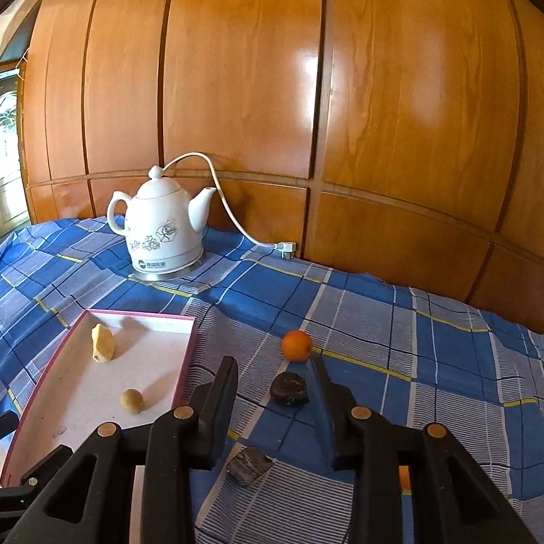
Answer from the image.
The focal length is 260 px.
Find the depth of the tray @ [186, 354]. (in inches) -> Roughly 10.9 inches.
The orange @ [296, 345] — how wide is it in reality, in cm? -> Close to 4.0 centimeters.
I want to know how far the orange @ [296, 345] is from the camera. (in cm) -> 30.5 centimeters or so.
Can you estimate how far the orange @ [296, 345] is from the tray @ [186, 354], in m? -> My estimate is 0.129 meters.
